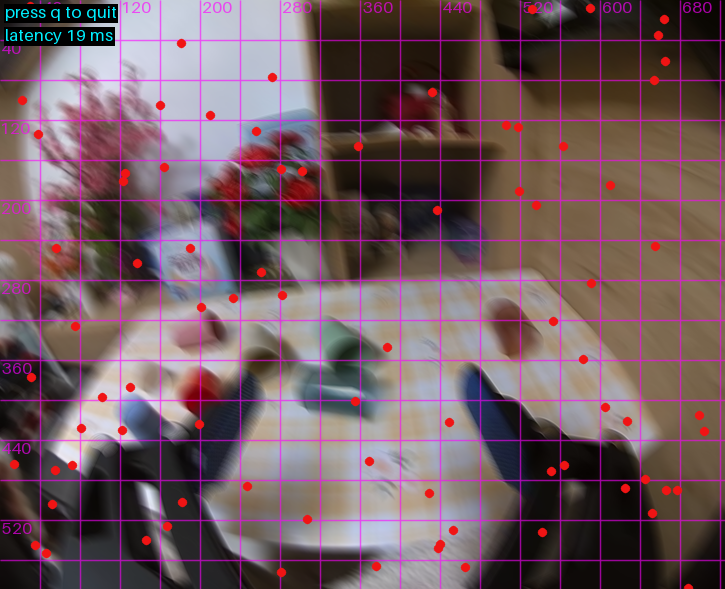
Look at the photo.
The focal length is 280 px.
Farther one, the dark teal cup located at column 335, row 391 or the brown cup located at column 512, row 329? My answer is the brown cup.
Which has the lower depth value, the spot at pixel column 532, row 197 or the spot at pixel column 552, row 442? I'd say the spot at pixel column 552, row 442.
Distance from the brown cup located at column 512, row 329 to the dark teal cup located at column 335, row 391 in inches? Just about 11.7 in.
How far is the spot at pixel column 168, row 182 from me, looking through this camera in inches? Approximately 35.3 in.
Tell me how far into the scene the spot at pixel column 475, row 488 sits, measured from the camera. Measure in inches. Around 10.2 in.
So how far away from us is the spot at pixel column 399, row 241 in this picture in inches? Somewhere near 34.6 in.
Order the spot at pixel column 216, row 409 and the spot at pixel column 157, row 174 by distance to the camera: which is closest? The spot at pixel column 216, row 409 is nearer.
